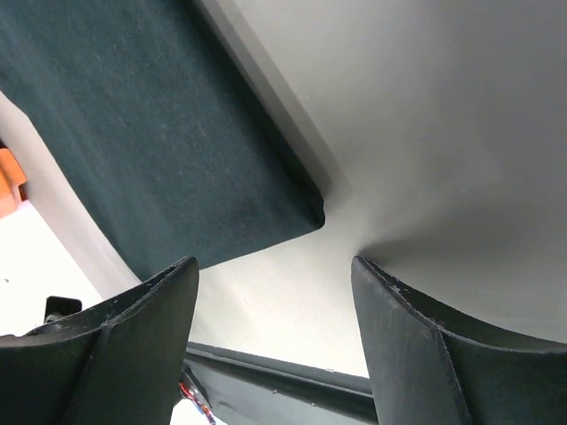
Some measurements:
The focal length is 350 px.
Q1. Estimate the distance from the camera to the surface at (485, 127).
[a] 9.3 centimeters
[b] 15.0 centimeters
[c] 39.8 centimeters
[d] 24.5 centimeters
A1. [a] 9.3 centimeters

Q2. Which sits closer to the camera, the surface at (16, 265) or the surface at (253, 101), in this frame?
[a] the surface at (253, 101)
[b] the surface at (16, 265)
A2. [a] the surface at (253, 101)

Q3. Tell me which of the surface at (401, 108) and the surface at (139, 319) sits nearer to the lens.
[a] the surface at (139, 319)
[b] the surface at (401, 108)
A3. [a] the surface at (139, 319)

Q4. quick q: the surface at (223, 204) under 7 centimeters from the cam?
[a] Yes
[b] No
A4. [b] No

